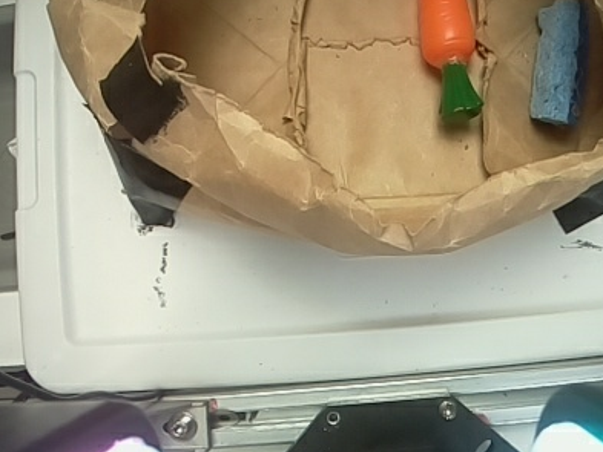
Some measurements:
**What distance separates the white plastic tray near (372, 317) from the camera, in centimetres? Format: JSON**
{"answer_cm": 27.7}

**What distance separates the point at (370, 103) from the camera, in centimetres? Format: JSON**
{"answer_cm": 28.8}

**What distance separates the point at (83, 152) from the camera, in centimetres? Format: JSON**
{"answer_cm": 30.2}

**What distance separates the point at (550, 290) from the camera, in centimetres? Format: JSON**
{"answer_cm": 27.0}

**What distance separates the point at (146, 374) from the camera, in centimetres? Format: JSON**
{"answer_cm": 28.3}

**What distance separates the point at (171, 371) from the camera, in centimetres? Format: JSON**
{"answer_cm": 28.3}

